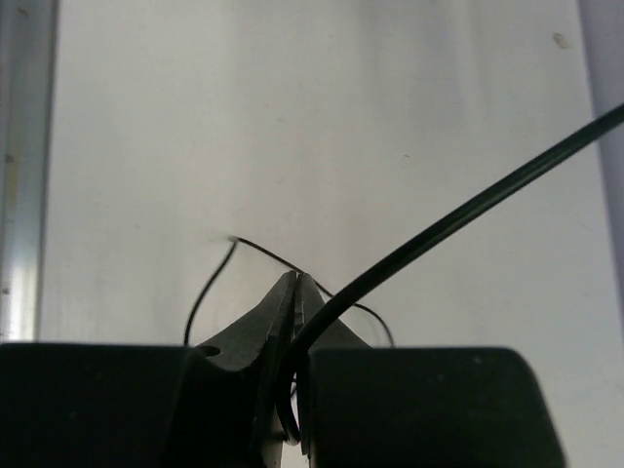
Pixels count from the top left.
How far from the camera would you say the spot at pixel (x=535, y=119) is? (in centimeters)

54.7 centimetres

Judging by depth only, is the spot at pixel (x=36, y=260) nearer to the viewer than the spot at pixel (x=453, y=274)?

yes

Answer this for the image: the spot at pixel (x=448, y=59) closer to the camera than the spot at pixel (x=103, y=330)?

no

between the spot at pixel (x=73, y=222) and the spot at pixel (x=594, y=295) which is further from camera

the spot at pixel (x=594, y=295)

